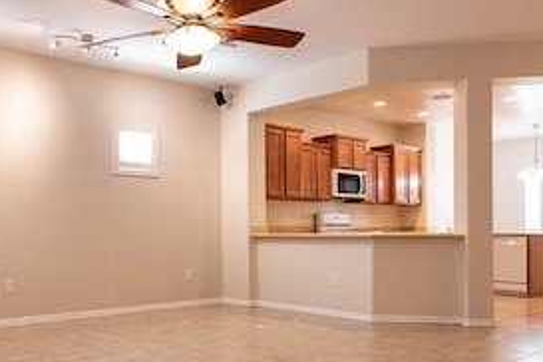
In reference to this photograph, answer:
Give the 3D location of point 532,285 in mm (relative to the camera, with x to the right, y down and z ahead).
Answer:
(3699, 1592, 9142)

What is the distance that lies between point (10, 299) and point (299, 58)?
406 cm

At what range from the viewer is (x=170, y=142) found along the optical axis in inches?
277

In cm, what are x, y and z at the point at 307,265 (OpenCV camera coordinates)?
(37, 103, 685)

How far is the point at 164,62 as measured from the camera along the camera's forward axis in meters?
6.28

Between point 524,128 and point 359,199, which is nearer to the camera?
point 359,199

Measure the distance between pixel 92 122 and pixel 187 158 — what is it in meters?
1.48

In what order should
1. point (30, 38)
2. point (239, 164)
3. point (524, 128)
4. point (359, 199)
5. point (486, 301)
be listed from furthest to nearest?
point (524, 128)
point (359, 199)
point (239, 164)
point (486, 301)
point (30, 38)

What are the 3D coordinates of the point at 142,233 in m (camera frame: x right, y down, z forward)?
(-1.60, 0.65, 6.61)

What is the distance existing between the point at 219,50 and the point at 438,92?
3.04 m

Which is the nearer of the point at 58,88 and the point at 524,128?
the point at 58,88

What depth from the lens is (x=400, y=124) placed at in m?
10.2

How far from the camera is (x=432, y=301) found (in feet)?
20.6

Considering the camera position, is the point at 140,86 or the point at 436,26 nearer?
the point at 436,26

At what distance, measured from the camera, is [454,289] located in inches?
247

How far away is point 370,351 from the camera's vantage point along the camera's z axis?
472 cm

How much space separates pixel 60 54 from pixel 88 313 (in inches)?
113

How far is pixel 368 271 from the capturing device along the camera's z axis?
20.6 feet

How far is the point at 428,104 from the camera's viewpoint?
849 cm

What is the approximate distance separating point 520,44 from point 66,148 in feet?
15.7

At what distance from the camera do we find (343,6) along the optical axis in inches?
198

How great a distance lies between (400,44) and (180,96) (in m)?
2.66

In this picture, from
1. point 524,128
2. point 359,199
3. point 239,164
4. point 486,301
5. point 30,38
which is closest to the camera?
point 30,38
